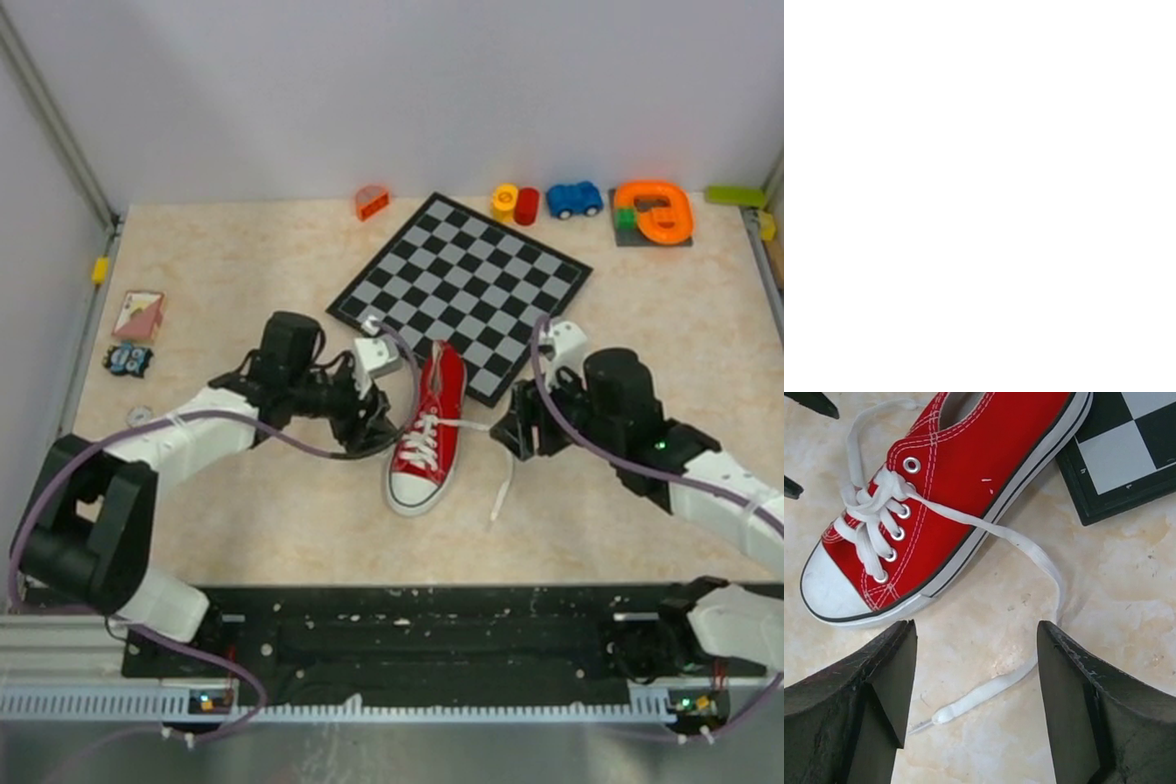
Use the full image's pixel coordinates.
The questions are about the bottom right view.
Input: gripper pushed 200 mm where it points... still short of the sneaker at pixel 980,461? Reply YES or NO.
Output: NO
